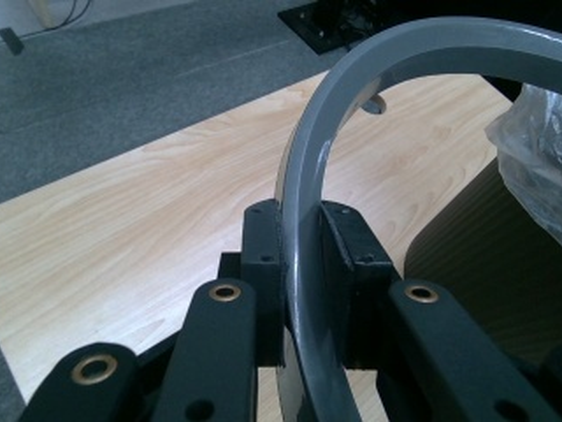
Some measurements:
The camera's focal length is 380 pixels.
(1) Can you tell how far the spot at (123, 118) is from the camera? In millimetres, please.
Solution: 1272 millimetres from the camera.
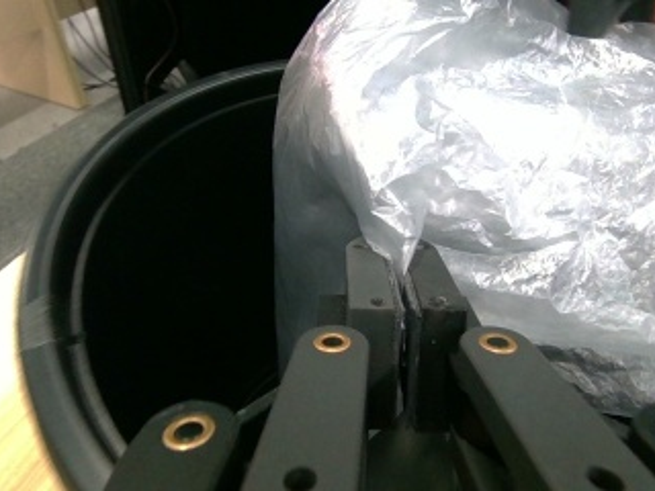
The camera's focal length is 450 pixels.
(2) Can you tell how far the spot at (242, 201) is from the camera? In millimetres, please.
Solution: 246 millimetres from the camera.
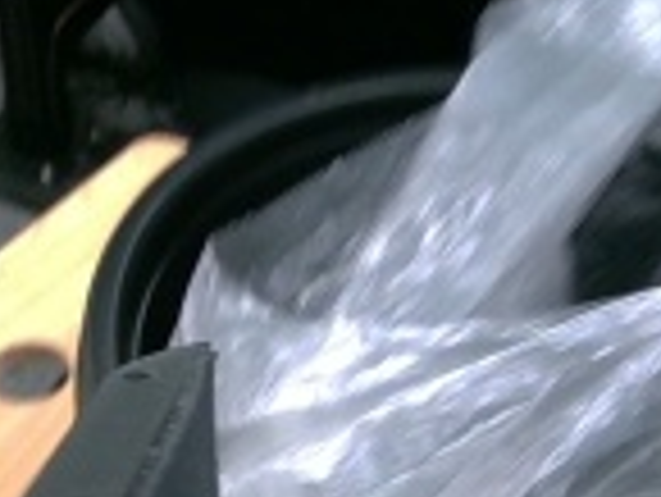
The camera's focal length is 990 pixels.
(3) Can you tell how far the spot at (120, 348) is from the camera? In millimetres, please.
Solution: 230 millimetres from the camera.
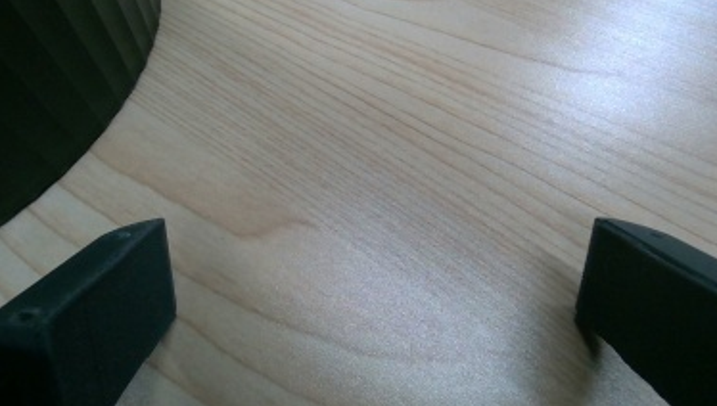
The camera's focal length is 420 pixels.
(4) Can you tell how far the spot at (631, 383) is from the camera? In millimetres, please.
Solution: 90 millimetres from the camera.
